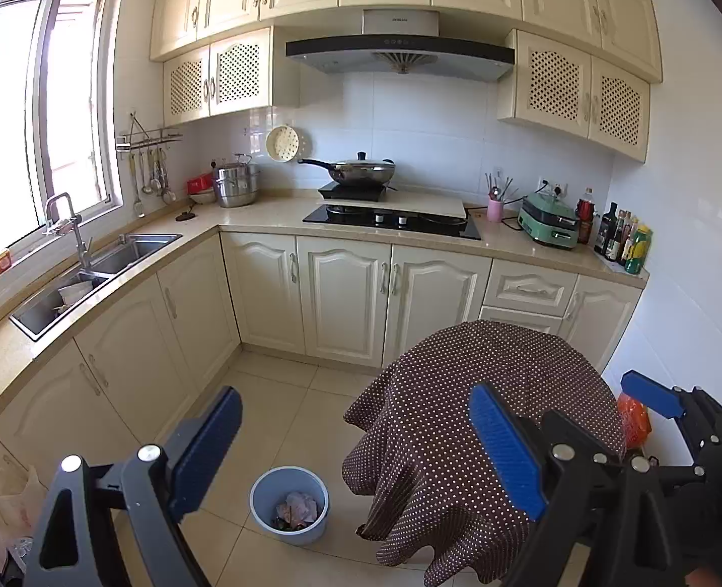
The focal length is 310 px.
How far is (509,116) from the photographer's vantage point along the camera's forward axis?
1040mm

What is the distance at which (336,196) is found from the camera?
1.259 m

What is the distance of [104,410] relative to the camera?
2.286 ft

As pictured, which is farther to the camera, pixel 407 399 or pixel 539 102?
pixel 539 102

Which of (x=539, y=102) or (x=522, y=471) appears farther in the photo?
(x=539, y=102)

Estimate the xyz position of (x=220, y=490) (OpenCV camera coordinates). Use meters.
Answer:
(-0.546, 0.763, 0.935)

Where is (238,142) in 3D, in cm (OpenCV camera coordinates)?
(-73.0, -91.5, 160.3)

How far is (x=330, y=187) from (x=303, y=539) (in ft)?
4.483

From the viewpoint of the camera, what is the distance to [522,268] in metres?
1.081

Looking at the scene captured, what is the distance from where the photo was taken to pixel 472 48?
2.582 ft

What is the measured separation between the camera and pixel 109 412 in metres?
0.718

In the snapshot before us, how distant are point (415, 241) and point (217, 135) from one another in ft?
4.667

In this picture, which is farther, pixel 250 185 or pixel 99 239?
pixel 250 185

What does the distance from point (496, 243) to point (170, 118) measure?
1.791 m

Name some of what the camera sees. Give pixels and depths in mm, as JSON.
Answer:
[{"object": "blue bin", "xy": [289, 514], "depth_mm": 839}, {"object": "cabinets", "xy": [151, 340], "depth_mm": 935}, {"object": "cloth-covered table", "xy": [429, 407], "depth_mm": 557}]

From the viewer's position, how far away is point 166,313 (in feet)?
3.324

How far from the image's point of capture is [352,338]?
1.437 meters

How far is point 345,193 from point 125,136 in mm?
1205
